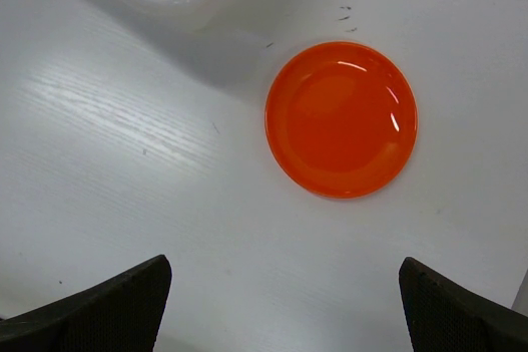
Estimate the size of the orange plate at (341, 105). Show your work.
Real span ≈ 15.0 cm
Edges: (341, 42), (341, 198)
Span in pixels = 198 - 42 = 156 px
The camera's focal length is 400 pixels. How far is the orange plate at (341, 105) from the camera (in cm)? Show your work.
Depth = focal length * real span / span in pixels = 400 * 15.0 / 156 = 38.5 cm
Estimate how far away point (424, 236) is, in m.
0.41
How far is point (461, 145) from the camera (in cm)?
40.9
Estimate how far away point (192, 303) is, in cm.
38.7
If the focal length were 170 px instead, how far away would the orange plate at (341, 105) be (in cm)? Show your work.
Depth = focal length * real span / span in pixels = 170 * 15.0 / 156 = 16.3 cm
